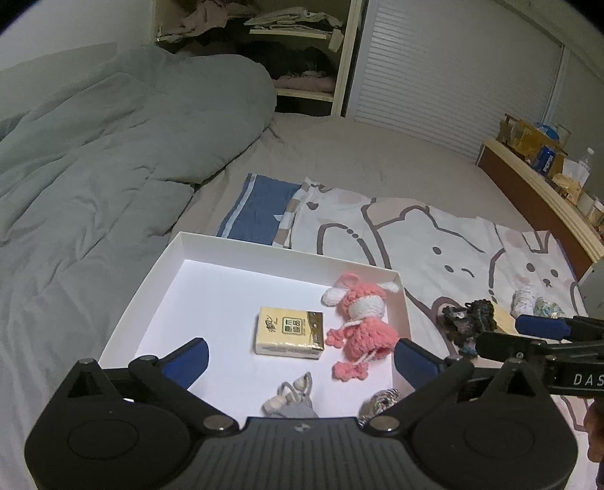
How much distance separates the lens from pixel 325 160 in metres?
0.70

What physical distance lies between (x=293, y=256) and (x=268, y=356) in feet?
0.43

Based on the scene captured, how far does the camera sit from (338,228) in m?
0.48

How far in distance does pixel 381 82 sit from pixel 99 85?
3.111ft

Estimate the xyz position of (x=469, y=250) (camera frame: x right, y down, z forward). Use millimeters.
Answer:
(330, -50, 490)

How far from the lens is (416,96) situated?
34.55 inches

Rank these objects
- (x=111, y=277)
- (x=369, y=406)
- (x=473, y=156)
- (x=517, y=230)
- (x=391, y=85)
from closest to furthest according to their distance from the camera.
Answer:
(x=369, y=406)
(x=111, y=277)
(x=517, y=230)
(x=391, y=85)
(x=473, y=156)

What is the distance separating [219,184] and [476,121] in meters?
1.06

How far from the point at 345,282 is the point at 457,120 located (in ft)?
3.33

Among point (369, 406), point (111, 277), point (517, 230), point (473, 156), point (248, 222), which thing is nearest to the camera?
point (369, 406)

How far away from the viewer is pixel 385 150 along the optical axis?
2.678 ft

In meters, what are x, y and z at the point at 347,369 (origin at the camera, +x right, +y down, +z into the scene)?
(0.047, 0.099, 0.287)

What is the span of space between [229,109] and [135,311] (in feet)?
2.08

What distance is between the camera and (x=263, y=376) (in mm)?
284

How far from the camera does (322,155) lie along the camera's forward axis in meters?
0.72

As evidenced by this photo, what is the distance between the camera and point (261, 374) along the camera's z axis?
28.5 centimetres

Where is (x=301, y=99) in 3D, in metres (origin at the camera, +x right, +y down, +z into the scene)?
(-0.004, -0.704, 0.970)

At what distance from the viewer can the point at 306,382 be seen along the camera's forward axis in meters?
0.28

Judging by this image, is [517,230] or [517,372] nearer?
[517,372]

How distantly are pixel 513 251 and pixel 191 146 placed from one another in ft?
2.37

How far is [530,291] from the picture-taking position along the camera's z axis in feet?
1.24

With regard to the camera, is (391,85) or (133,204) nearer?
(133,204)
